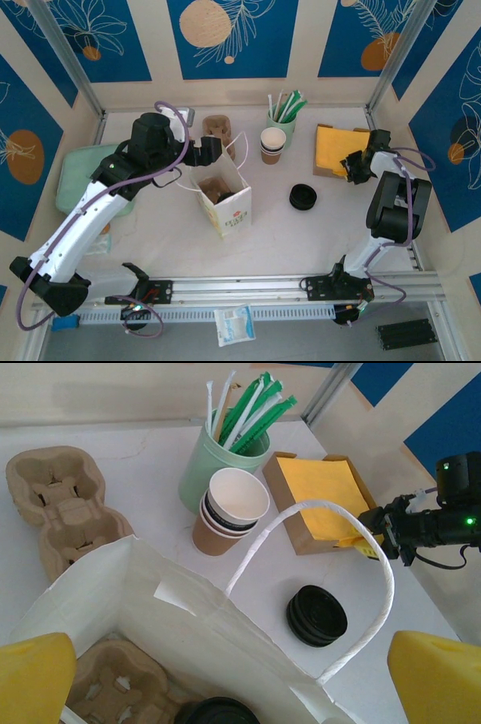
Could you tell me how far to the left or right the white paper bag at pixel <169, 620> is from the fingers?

Left by 5.0 cm.

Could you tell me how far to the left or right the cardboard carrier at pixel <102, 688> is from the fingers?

Left by 14.7 cm.

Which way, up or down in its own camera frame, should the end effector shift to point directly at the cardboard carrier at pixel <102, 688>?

Down.

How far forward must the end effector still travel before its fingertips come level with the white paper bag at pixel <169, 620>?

13.7 cm.

